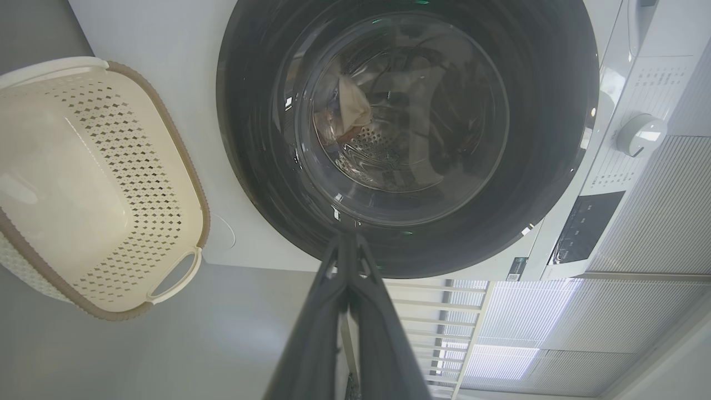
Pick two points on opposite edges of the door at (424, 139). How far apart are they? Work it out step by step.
Real size ≈ 44.3 cm
Opposite edges: (223, 139), (581, 139)
Size in the image = 581 − 223 = 358 px
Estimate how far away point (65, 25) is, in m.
0.346
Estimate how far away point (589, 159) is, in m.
0.359
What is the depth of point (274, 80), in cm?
33.0
